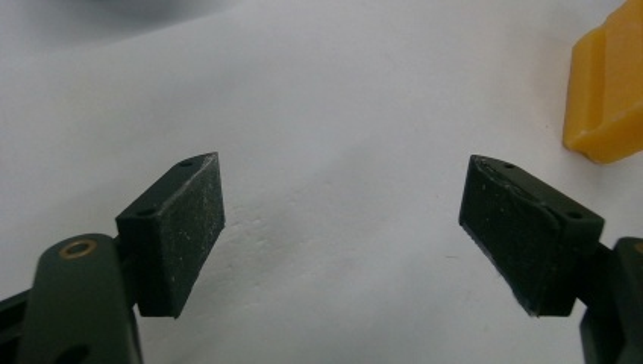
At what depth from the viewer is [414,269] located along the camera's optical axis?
0.15m

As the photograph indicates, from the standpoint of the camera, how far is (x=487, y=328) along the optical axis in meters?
0.15

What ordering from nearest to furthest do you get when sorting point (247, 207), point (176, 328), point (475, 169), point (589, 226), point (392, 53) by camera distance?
1. point (589, 226)
2. point (475, 169)
3. point (176, 328)
4. point (247, 207)
5. point (392, 53)

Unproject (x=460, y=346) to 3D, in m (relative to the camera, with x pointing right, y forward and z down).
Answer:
(0.059, 0.140, 0.070)

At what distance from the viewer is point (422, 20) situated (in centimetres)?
22.3

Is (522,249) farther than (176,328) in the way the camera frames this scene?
No

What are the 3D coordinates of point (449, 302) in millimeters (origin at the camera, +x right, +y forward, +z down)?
(57, 147, 54)

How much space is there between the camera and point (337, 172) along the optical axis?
161 mm

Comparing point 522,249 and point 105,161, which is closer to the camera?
point 522,249

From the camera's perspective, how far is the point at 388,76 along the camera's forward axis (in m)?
0.20

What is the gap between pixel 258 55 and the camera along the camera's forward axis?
0.18 m

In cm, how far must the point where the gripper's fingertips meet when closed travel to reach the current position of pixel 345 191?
5.1

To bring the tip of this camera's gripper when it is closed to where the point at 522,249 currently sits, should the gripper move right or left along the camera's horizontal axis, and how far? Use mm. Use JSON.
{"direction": "right", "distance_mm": 44}

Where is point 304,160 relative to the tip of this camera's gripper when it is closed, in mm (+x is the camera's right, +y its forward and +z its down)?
(-13, 52, -6)

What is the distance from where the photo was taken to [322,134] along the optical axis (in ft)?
0.55

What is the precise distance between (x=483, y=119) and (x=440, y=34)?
0.07m

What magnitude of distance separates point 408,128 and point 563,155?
0.10m

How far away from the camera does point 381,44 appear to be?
0.20 m

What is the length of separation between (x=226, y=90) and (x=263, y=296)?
0.334 feet

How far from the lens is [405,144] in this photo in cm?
17.7

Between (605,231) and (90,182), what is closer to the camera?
(90,182)

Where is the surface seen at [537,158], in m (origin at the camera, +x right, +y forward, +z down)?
(0.129, 0.195, -0.014)

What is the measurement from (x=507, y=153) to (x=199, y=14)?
0.19 m

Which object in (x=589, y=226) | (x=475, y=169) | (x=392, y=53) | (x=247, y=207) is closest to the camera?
(x=589, y=226)

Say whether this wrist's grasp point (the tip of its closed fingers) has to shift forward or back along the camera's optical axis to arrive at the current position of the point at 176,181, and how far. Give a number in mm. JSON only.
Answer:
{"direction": "back", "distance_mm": 23}

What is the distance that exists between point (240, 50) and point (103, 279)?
0.15 metres

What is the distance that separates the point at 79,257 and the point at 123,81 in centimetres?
11.9
